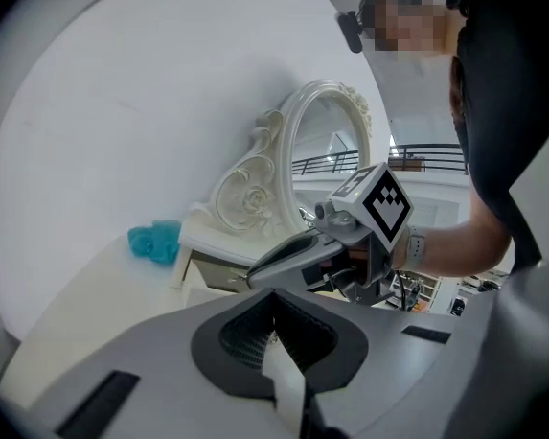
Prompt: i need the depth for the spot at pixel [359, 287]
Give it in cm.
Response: around 14.4 cm

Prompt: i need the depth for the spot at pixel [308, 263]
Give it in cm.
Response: around 13.0 cm

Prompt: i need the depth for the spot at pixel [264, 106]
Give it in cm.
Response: around 34.2 cm

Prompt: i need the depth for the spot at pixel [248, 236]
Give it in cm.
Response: around 34.7 cm

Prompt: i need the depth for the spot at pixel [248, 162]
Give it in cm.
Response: around 30.9 cm

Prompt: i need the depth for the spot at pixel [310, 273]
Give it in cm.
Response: around 13.2 cm

